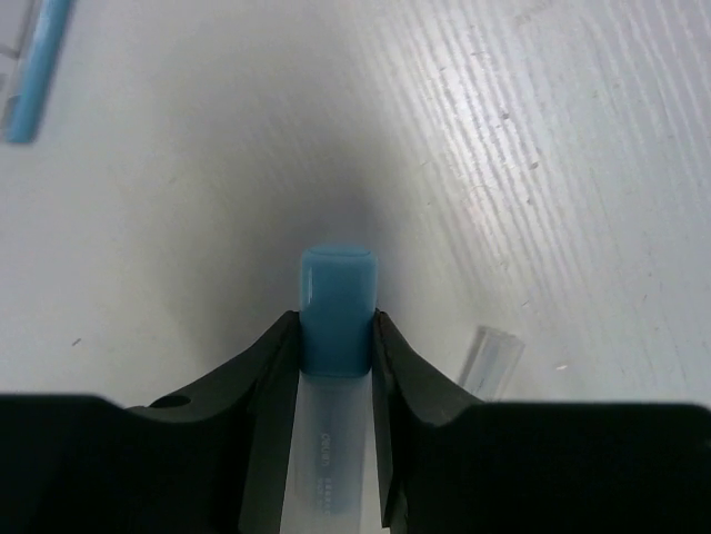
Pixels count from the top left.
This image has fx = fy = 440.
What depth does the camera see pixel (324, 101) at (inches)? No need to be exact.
6 in

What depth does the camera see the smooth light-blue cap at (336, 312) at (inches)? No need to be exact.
5 in

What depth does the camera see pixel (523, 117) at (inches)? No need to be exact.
6 in

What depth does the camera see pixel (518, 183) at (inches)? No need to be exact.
6 in

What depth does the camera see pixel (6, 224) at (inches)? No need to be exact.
6 in

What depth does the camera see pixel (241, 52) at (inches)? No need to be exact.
6 in

